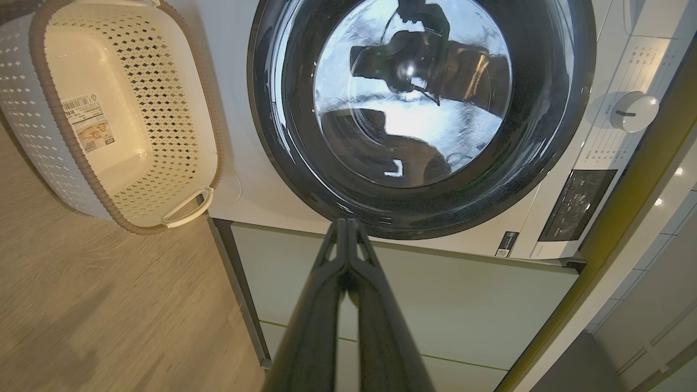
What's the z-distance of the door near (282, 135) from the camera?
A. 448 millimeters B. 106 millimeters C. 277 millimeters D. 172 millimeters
A. 448 millimeters
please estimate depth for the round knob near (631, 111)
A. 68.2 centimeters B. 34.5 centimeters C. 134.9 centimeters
B. 34.5 centimeters
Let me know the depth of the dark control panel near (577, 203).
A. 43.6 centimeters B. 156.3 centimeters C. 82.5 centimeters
A. 43.6 centimeters
